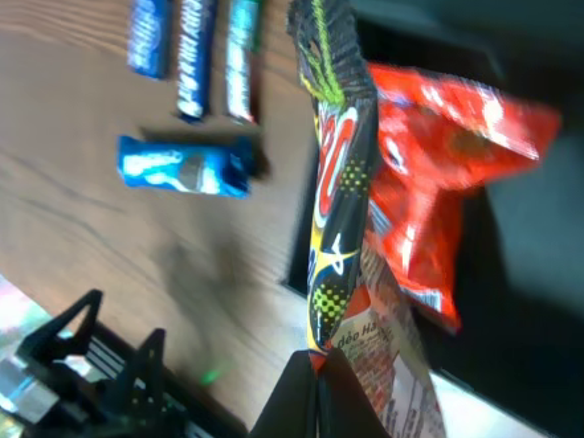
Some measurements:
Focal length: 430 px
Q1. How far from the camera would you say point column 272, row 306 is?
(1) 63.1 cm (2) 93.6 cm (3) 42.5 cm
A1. 3

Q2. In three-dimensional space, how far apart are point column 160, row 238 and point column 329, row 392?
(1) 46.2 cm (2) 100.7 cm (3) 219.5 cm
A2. 1

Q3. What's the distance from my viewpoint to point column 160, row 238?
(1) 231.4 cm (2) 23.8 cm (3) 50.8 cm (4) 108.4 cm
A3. 3

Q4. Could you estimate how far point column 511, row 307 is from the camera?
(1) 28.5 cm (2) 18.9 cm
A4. 1

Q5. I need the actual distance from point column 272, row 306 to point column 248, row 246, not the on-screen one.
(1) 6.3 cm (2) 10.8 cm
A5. 1

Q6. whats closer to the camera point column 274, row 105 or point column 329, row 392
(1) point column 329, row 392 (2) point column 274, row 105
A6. 1

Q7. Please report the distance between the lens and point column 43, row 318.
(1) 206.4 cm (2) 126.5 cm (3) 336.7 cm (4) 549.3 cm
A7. 2

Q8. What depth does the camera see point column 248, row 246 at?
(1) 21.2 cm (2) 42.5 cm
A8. 2

